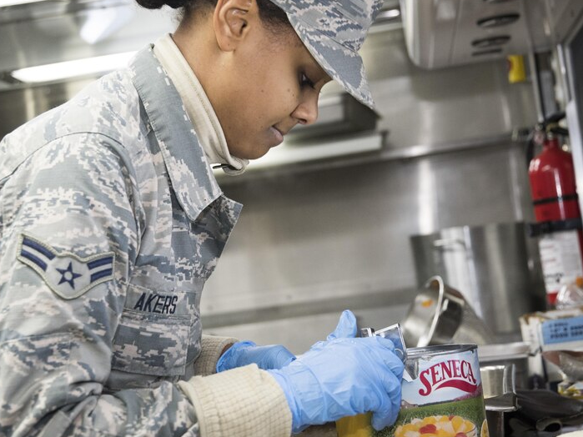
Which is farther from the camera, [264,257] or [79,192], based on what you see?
[264,257]

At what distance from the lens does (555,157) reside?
3.10 meters

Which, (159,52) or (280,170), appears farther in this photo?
(280,170)

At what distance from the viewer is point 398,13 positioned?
12.7 feet

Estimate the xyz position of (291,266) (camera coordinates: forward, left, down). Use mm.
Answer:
(4294, 1, 237)

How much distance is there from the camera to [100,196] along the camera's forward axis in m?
0.95

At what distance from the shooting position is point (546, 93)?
3605mm

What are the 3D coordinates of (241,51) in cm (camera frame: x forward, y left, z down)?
(120, 7, -23)

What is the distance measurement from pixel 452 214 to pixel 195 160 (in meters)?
3.14

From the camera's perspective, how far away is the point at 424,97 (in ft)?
13.8

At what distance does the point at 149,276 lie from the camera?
109 centimetres

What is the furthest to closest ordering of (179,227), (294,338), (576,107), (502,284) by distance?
1. (294,338)
2. (502,284)
3. (576,107)
4. (179,227)

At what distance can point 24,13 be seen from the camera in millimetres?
3460

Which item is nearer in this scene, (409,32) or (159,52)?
(159,52)

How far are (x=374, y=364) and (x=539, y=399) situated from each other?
53cm

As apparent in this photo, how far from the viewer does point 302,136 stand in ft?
12.9

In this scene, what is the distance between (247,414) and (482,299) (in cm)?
267

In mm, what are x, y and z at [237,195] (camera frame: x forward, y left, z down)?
(4271, 269, -114)

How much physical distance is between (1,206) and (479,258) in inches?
111

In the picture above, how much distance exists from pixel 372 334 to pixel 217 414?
32 centimetres

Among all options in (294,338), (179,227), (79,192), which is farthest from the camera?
(294,338)

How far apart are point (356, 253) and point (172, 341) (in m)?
3.17

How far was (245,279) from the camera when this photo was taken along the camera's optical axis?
170 inches
